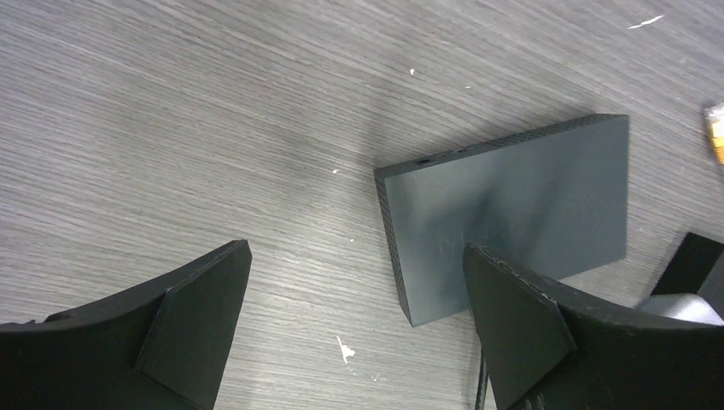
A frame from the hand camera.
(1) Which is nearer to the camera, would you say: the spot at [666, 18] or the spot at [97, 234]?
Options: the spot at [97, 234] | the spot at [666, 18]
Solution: the spot at [97, 234]
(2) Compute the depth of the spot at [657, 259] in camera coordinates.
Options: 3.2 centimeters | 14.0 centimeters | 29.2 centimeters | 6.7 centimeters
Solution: 29.2 centimeters
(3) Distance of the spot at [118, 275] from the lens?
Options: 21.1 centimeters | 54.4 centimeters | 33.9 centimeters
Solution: 21.1 centimeters
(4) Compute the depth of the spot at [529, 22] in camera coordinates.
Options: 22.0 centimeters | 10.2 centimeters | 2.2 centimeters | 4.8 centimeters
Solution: 22.0 centimeters
